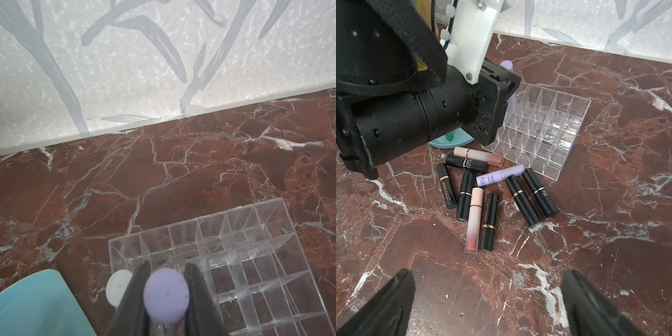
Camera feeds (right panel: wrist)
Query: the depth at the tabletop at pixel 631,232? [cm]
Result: 26.8 centimetres.
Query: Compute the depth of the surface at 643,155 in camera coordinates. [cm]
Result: 31.5 centimetres.
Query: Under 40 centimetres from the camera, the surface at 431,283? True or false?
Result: True.
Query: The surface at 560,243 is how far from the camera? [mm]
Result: 271 millimetres.
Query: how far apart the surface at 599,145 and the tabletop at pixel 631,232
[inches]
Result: 5.2 inches.
